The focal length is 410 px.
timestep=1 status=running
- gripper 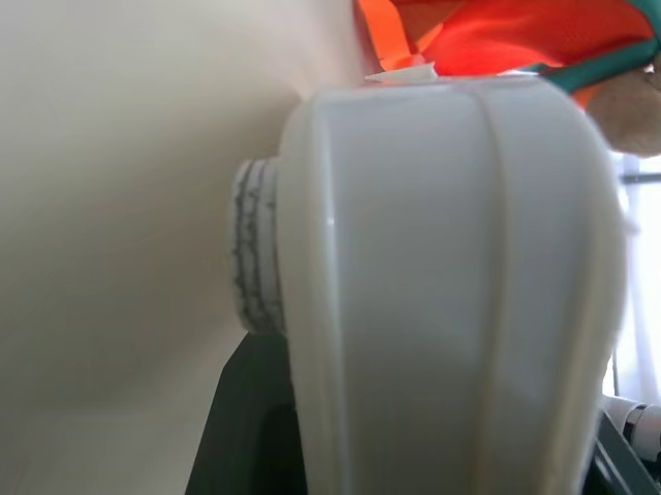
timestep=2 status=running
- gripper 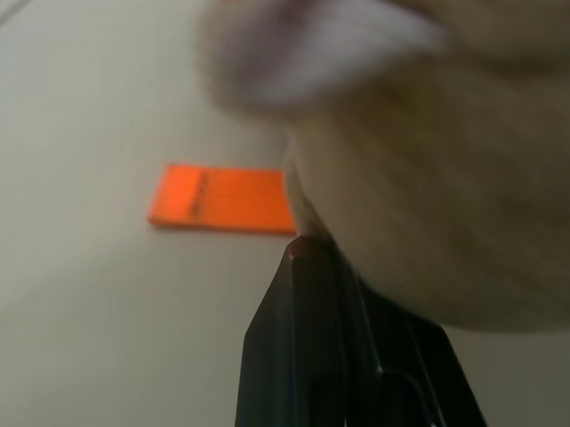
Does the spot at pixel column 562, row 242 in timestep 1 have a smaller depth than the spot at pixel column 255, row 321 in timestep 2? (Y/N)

Y

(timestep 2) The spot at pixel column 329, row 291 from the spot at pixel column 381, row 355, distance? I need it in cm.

1.3

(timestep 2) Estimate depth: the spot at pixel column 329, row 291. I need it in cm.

6.6

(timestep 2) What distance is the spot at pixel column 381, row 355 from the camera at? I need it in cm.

5.7

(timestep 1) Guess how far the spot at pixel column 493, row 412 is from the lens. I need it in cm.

5.4

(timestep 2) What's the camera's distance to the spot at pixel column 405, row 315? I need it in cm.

6.3

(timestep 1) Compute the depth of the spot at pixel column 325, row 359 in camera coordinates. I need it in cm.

5.3

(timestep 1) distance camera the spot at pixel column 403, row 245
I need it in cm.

5.1

